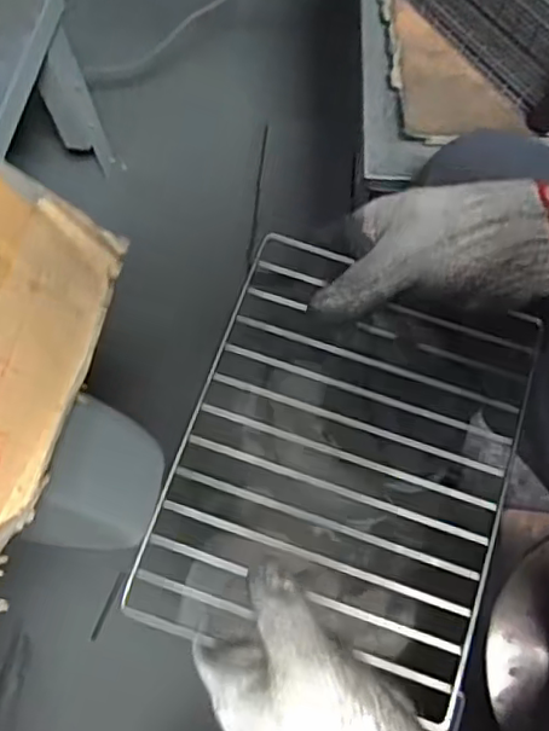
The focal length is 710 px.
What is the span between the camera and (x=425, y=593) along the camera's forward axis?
398 mm

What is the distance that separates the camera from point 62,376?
11.95 inches

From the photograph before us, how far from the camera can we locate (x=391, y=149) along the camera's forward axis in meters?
0.653

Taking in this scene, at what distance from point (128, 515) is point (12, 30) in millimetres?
770

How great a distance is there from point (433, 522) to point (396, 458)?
0.137 ft

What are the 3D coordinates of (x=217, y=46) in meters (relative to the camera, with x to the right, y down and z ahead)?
(-0.097, -0.542, 1.204)

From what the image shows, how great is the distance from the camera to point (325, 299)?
0.436m

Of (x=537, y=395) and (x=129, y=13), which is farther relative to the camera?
(x=129, y=13)

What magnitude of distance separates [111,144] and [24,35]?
29.6 centimetres

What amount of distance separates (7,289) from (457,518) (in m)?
0.274

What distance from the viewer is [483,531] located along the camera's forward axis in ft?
1.337

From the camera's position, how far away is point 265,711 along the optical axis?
0.343 metres

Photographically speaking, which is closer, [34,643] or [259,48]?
[34,643]

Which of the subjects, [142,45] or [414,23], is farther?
[142,45]

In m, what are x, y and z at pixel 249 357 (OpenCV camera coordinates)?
(-0.015, -0.005, 0.437)

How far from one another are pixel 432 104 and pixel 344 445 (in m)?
0.392

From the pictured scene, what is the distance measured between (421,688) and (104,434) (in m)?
0.215

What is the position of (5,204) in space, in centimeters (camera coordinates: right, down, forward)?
(-11.1, -6.6, 29.2)

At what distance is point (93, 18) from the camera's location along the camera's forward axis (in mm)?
1391

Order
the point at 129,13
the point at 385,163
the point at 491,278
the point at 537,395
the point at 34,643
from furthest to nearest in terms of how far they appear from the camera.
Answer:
the point at 129,13
the point at 34,643
the point at 385,163
the point at 537,395
the point at 491,278

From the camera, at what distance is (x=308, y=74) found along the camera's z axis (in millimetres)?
1134

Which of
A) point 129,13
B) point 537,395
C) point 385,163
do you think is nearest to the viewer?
point 537,395

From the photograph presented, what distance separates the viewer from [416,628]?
0.392 meters
